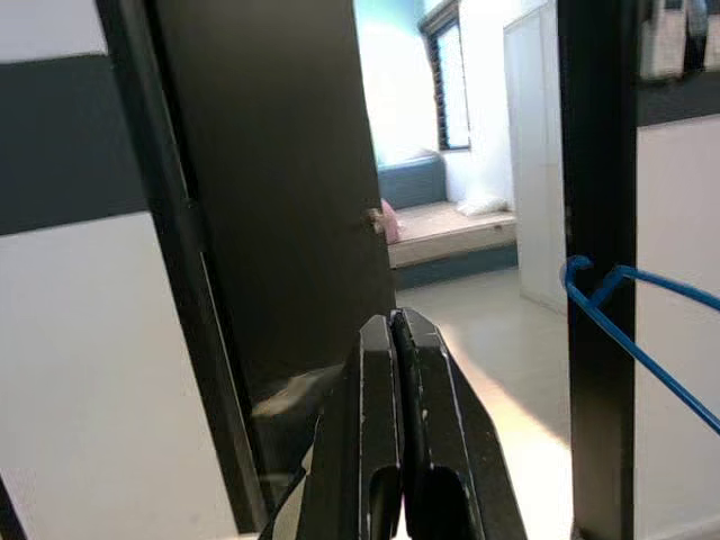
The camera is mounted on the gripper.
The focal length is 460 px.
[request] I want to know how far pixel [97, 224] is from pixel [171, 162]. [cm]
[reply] 13.8 cm
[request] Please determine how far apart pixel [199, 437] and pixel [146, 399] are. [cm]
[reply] 10.7 cm
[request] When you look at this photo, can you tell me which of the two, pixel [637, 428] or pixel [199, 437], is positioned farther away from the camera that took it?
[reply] Pixel [637, 428]
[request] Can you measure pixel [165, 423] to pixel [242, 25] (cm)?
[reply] 69.8 cm
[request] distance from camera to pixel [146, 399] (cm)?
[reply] 72.8 cm
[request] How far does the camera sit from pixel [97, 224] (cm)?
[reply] 65.7 cm
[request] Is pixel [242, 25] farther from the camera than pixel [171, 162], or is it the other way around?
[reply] Pixel [242, 25]
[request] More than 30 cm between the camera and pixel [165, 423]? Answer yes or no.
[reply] Yes
